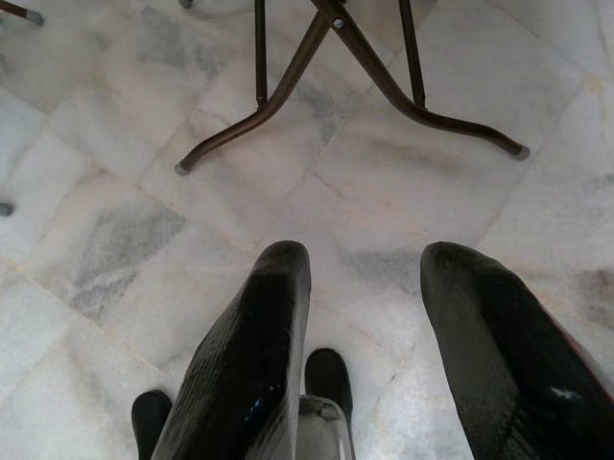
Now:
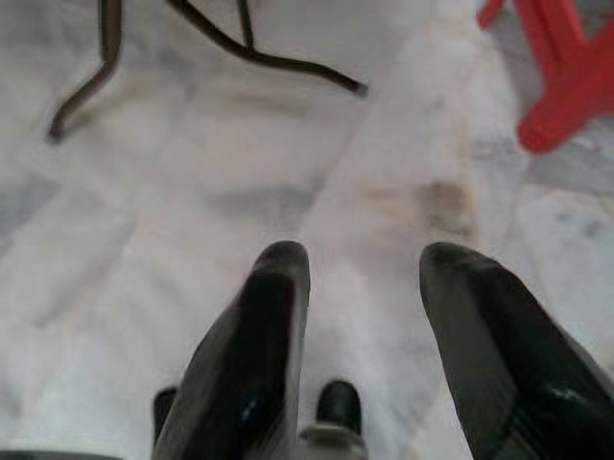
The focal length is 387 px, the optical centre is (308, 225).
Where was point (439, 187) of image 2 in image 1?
[605, 275]
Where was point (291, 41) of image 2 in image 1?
[438, 86]
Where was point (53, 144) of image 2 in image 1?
[181, 174]
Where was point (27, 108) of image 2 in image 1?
[157, 133]
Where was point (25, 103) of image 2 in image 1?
[156, 128]
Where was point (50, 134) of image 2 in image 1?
[180, 165]
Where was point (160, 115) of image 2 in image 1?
[293, 155]
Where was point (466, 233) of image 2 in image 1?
out of view
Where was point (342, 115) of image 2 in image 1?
[492, 177]
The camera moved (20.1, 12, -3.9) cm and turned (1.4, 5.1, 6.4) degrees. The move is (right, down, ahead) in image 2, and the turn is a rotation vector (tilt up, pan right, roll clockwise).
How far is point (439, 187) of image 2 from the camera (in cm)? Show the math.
Same point in image 1: (605, 275)
Lens distortion: small
Corrected for the turn = (605, 275) rotated by (-1.4, -5.1, -6.4) degrees = (558, 252)
Disparity in x = 558 - 439 = 119 px
Pixels from centre = 558 - 308 = 250 px
Depth = (focal length * move right - pixels from centre * move ahead) / disparity = (387 * 20.1 - 250 * (-3.9)) / 119 = (7778.7 - (-975)) / 119 = 8753.7 / 119 = 73.6 cm
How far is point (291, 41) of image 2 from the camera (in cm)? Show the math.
Same point in image 1: (438, 86)
Lens distortion: small
Corrected for the turn = (438, 86) rotated by (-1.4, -5.1, -6.4) degrees = (385, 88)
Disparity in x = 385 - 291 = 94 px
Pixels from centre = 385 - 308 = 77 px
Depth = (focal length * move right - pixels from centre * move ahead) / disparity = (387 * 20.1 - 77 * (-3.9)) / 94 = (7778.7 - (-300.3)) / 94 = 8079 / 94 = 85.9 cm
